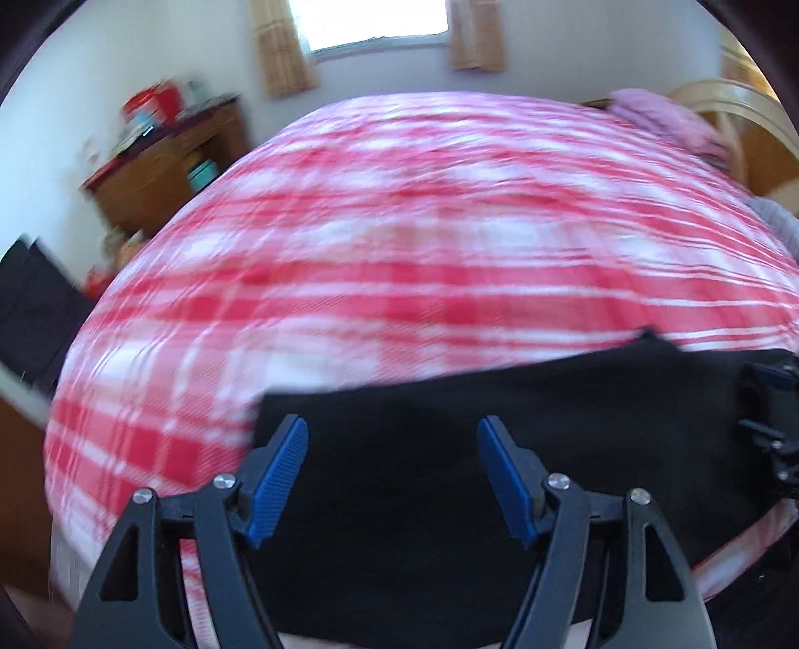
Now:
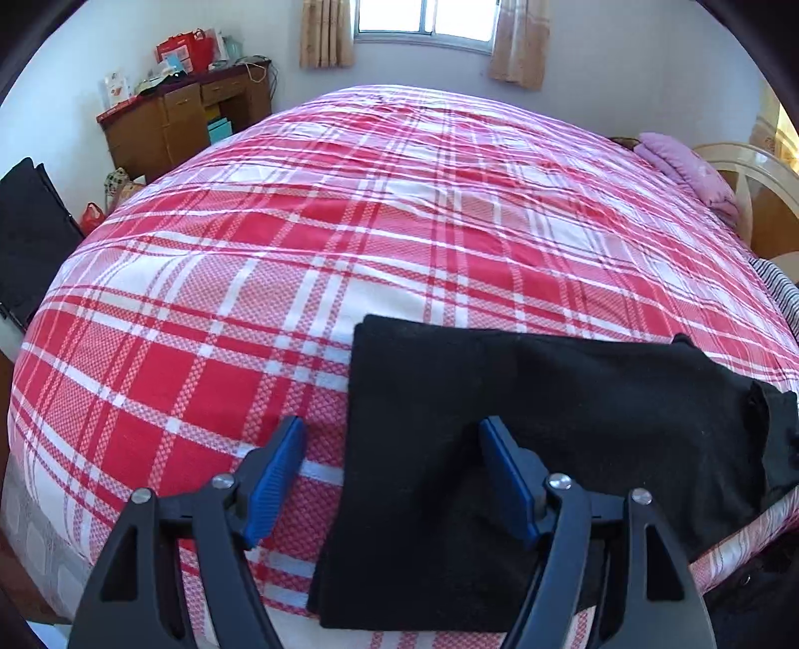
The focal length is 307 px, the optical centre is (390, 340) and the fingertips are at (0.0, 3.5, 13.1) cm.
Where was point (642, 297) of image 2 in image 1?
[599, 289]
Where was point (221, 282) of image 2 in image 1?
[175, 366]
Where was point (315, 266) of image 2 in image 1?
[244, 339]
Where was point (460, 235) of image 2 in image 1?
[383, 272]
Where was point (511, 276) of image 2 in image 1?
[430, 308]
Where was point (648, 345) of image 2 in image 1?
[595, 354]
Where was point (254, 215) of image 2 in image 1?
[202, 293]
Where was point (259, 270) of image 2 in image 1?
[201, 351]
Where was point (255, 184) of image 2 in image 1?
[203, 260]
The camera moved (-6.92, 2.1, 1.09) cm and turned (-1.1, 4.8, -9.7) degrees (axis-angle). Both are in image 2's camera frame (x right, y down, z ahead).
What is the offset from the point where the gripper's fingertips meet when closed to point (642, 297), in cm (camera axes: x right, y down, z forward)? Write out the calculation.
In image 1: (599, 289)
Lens distortion: too large to triangulate
Estimated depth ≈ 20.7 cm
Right of the camera ≈ 23.1 cm
Down from the camera ≈ -4.0 cm
Offset = (right, down, depth) - fingertips = (23.1, -4.0, 20.7) - (0.0, 3.5, 13.1) = (23.1, -7.5, 7.6) cm
Between the fingers? no
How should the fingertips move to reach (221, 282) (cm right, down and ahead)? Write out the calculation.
In image 1: (175, 366)
Lens distortion: too large to triangulate
Estimated depth ≈ 15.2 cm
Right of the camera ≈ -9.5 cm
Down from the camera ≈ -3.3 cm
Offset = (right, down, depth) - fingertips = (-9.5, -3.3, 15.2) - (0.0, 3.5, 13.1) = (-9.5, -6.8, 2.1) cm
Between the fingers? no
